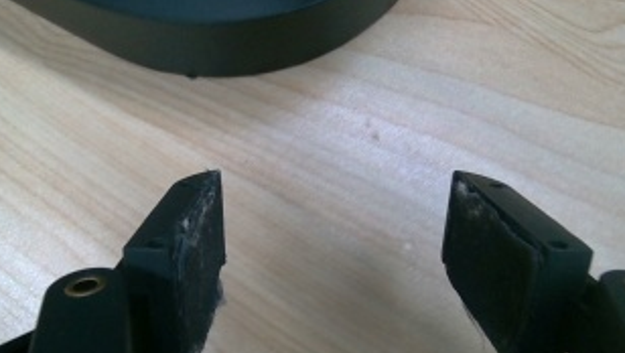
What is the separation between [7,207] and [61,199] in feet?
0.052

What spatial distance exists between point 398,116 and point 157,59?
0.245 ft

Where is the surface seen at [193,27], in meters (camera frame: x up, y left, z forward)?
(0.037, 0.030, 0.109)

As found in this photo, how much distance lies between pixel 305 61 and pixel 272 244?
0.191ft

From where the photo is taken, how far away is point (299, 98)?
5.42 inches

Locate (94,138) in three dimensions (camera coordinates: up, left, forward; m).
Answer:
(0.011, 0.066, 0.131)

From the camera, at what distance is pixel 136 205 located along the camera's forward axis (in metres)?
0.126

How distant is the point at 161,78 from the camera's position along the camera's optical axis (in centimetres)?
13.7

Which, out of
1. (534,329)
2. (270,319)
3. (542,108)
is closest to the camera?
(534,329)

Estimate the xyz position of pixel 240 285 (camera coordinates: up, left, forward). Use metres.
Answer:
(-0.031, 0.020, 0.122)

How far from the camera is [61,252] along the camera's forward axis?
0.122 meters

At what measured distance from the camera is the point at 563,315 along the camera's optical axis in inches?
2.84

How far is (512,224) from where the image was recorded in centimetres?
7.8

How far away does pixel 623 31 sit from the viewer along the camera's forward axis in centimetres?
15.0

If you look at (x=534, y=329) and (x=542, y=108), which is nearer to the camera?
(x=534, y=329)

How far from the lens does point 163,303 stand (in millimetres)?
70

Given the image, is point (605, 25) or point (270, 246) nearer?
point (270, 246)

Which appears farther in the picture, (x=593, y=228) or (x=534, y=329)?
(x=593, y=228)

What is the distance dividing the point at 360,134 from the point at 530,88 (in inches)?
2.26

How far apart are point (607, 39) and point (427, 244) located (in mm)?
94

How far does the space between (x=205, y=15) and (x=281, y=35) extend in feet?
0.114

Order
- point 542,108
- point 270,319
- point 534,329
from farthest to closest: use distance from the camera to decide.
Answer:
1. point 542,108
2. point 270,319
3. point 534,329

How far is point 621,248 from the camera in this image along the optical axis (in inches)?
5.17
